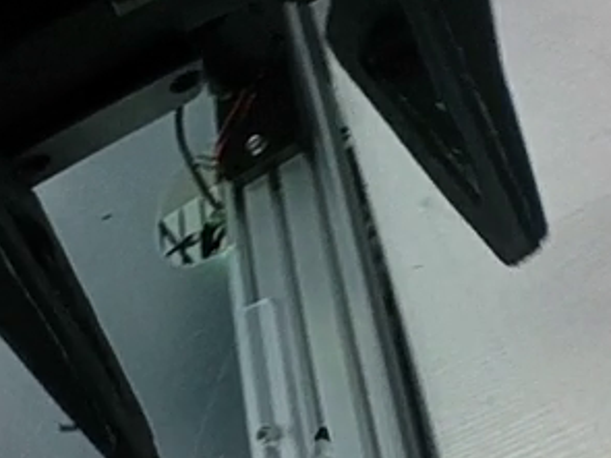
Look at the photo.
Input: depth from camera for point (348, 202)
[m]
Output: 0.44 metres.
Input: the depth at point (394, 162)? [m]
Output: 0.44 metres.
Input: Say whether point (30, 46) sits closer to the lens than point (189, 369) does. Return a boolean.
Output: True
Input: What's the z-distance of point (119, 112) from the camera? [m]
Output: 0.15 metres.
